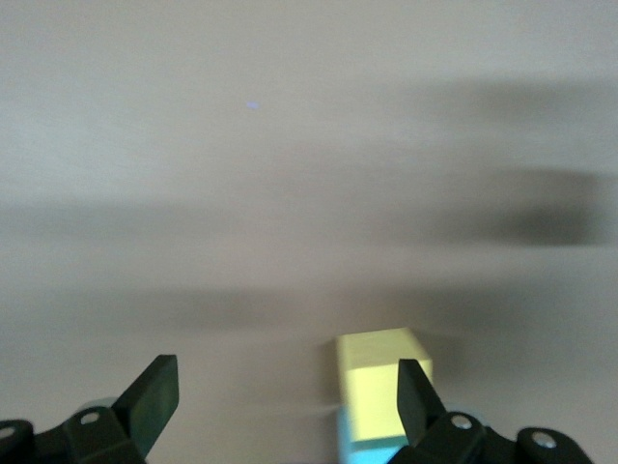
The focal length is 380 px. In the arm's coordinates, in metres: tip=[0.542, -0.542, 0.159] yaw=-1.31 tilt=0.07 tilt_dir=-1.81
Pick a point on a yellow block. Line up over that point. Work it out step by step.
Yellow block: pixel (382, 352)
Spot straight below the gripper: (288, 284)
Gap right in the picture: about 0.074 m
Gap up in the picture: about -0.050 m
Picture right, in the arm's axes = (cos(yaw), sin(yaw)) = (cos(-1.31), sin(-1.31)) = (0.258, -0.966)
Picture up, in the arm's axes = (-sin(yaw), cos(yaw)) = (0.966, 0.258)
Move = gap right * picture right + gap up * picture up = 0.074 * (0.258, -0.966) + (-0.050) * (0.966, 0.258) = (-0.029, -0.084) m
Target = tip + move = (0.542, -0.542) + (-0.029, -0.084) = (0.513, -0.626) m
Distance to move = sqrt((-0.029)^2 + (-0.084)^2) = 0.089 m
Lined up already (within 0.02 m)? 0.089 >= 0.02, so no
